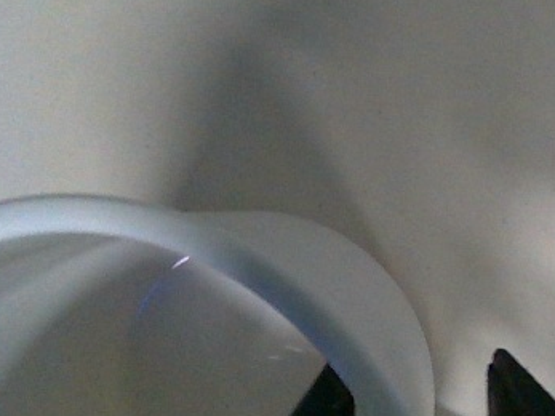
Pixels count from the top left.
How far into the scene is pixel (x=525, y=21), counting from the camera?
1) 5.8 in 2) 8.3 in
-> 1)
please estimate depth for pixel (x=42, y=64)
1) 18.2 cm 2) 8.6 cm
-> 1)
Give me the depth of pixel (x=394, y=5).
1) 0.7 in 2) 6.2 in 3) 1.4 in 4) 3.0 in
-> 2)
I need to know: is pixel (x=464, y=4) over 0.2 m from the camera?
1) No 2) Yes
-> 1)
